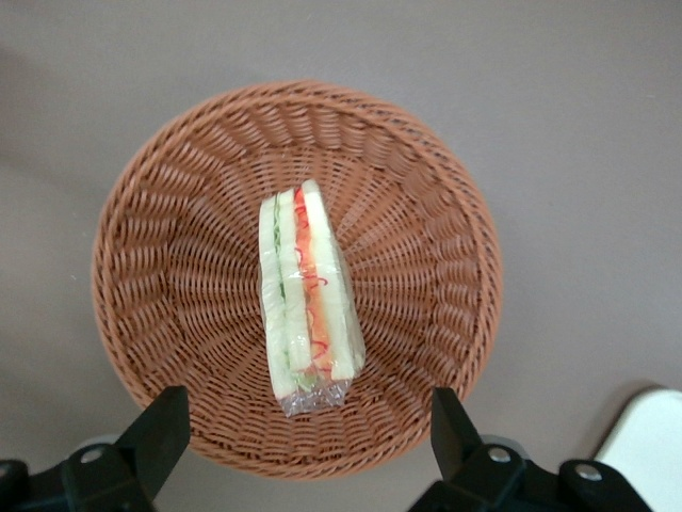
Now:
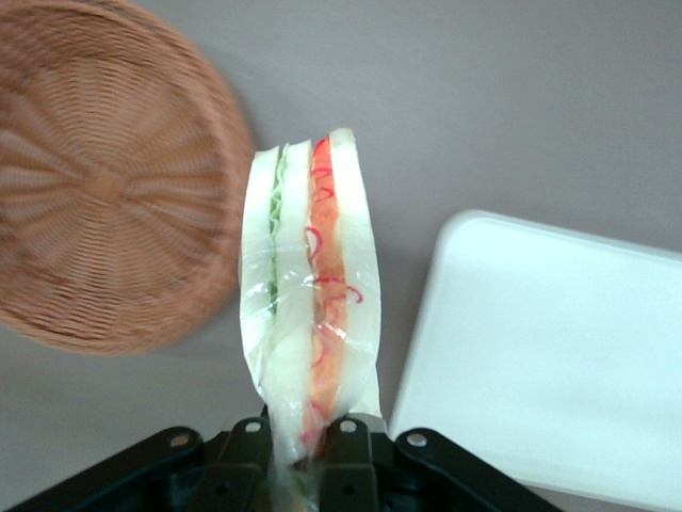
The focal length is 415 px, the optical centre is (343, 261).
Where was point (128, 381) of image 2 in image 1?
[245, 484]
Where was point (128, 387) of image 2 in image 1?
[243, 491]
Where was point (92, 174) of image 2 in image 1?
hidden
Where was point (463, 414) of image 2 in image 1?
out of view
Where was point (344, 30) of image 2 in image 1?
[590, 180]
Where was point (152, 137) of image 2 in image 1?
[366, 244]
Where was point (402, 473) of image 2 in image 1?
on the gripper
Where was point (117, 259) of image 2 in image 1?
hidden
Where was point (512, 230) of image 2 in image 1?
out of view
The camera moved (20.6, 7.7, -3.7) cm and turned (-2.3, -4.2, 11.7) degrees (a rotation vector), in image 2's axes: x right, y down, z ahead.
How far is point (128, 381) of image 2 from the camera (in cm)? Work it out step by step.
Match in image 1: (245, 484)
Lens distortion: small
With the camera's turn undone = (245, 484) rotated by (2.3, 4.2, -11.7) degrees = (322, 473)
Shift in x = 322 - 128 = 194 px
Pixels from centre = 322 - 343 = -21 px
Depth = (focal length × move right - pixels from centre × move ahead) / shift = (415 × 20.6 - (-21) × (-3.7)) / 194 = (8549 - 77.7) / 194 = 8471.3 / 194 = 43.7 cm
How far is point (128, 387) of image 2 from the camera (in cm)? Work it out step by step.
Match in image 1: (243, 491)
Lens distortion: small
With the camera's turn undone = (243, 491) rotated by (2.3, 4.2, -11.7) degrees = (321, 479)
Shift in x = 321 - 128 = 193 px
Pixels from centre = 321 - 343 = -22 px
Depth = (focal length × move right - pixels from centre × move ahead) / shift = (415 × 20.6 - (-22) × (-3.7)) / 193 = (8549 - 81.4) / 193 = 8467.6 / 193 = 43.9 cm
